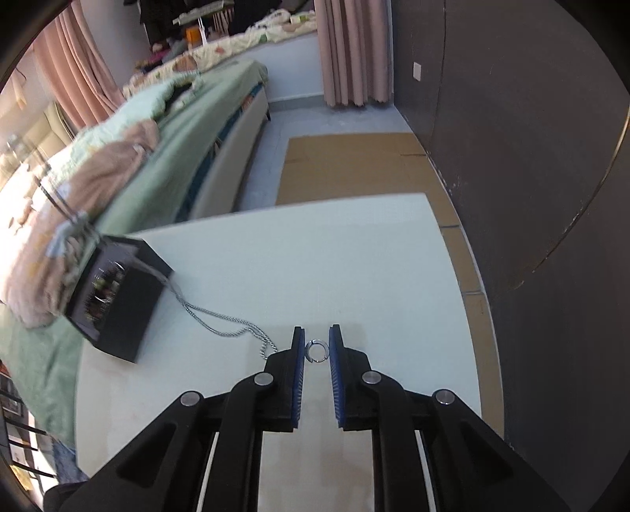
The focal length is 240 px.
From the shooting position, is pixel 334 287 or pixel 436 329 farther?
pixel 334 287

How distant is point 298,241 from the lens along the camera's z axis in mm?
236

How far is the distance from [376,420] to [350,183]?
96.0cm

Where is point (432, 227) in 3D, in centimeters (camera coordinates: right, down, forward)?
(11.7, -4.3, 21.9)

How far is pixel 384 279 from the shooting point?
0.659 feet

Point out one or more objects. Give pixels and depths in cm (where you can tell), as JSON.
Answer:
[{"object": "white table", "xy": [315, 256], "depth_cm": 22.4}, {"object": "green sheet", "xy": [189, 130], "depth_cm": 51.4}, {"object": "chain", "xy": [221, 321]}, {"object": "dark wall panel", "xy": [532, 158]}, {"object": "black jewelry box", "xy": [118, 303], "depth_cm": 16.6}, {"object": "small silver ring", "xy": [317, 351]}]

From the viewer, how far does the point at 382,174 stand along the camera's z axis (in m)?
0.94

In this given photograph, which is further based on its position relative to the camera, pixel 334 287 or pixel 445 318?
pixel 334 287

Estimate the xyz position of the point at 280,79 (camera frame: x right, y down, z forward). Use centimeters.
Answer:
(-22.5, -126.0, 122.4)

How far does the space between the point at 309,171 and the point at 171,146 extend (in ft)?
2.13

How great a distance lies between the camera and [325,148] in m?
1.09

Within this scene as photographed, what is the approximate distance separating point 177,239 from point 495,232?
2.470 feet

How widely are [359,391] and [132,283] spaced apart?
21.9cm

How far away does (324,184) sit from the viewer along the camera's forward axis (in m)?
0.95

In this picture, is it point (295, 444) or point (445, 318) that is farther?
point (445, 318)

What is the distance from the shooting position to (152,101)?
526mm

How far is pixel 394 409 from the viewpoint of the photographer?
0.197ft

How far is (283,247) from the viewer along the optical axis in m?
0.24
